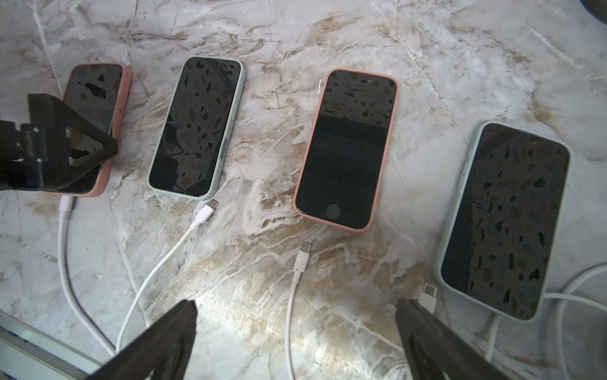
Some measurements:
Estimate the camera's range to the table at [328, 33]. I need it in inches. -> I'd say 9.7 in.
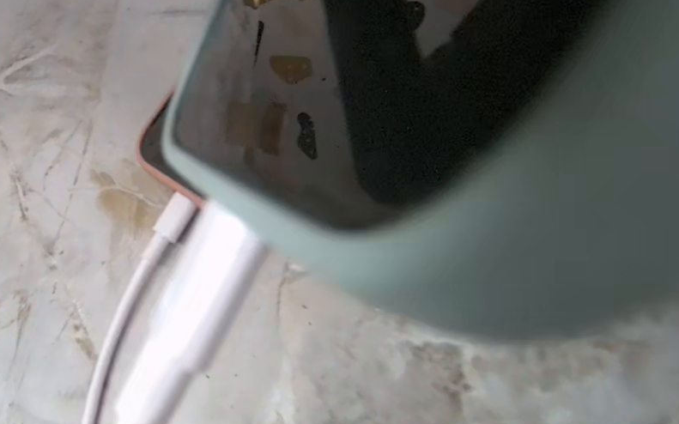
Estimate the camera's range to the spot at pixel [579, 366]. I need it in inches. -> I'd say 6.1 in.
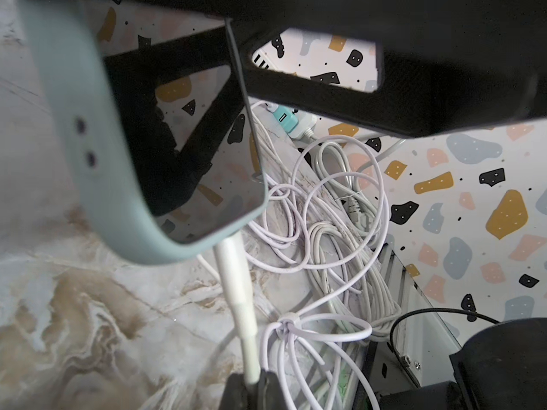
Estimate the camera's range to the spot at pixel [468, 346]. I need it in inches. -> I'd say 7.4 in.
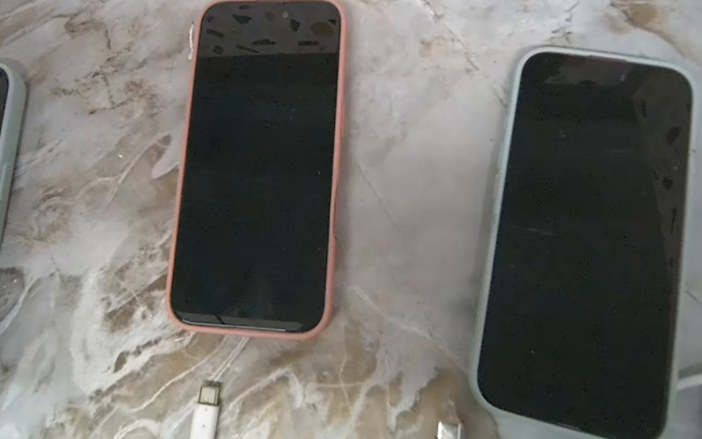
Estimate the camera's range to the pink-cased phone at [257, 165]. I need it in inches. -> I'd say 8.7 in.
